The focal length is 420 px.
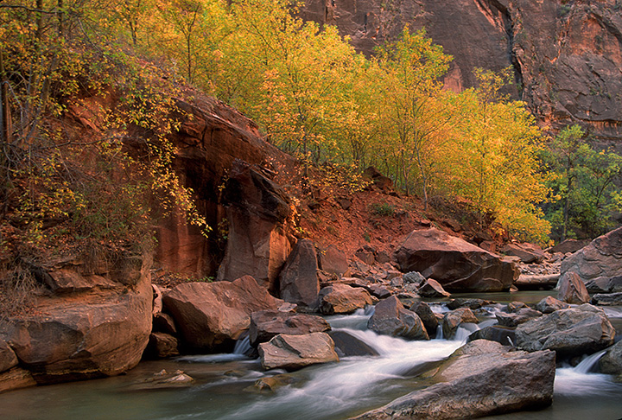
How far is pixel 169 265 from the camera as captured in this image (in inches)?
518

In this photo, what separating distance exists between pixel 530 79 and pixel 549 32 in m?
8.34

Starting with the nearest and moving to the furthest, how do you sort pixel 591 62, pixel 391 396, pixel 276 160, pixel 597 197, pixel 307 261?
pixel 391 396
pixel 307 261
pixel 276 160
pixel 597 197
pixel 591 62

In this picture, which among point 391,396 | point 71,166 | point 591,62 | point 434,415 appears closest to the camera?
point 434,415

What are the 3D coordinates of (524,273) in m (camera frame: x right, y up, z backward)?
(10.87, -3.23, -21.55)

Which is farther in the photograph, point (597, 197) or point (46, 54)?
point (597, 197)

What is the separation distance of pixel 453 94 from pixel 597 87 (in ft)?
145

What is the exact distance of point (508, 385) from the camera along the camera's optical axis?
515 centimetres

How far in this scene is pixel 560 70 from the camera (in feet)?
192

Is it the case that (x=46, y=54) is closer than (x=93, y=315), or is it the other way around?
(x=93, y=315)

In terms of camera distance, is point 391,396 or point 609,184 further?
point 609,184

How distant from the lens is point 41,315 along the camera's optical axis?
21.6ft

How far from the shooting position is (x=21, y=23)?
741cm

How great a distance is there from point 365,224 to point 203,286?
1456 centimetres

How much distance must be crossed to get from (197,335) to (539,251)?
81.7 feet

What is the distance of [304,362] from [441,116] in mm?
22595

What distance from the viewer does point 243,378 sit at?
24.2ft

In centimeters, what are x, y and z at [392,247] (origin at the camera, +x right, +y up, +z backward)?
(420, -193, -2178)

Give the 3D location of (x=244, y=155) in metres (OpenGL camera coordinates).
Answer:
(-2.38, 1.95, -15.04)

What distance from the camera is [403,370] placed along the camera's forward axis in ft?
25.0

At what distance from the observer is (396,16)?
192 feet

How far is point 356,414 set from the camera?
5.55 meters

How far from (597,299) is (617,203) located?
36806mm
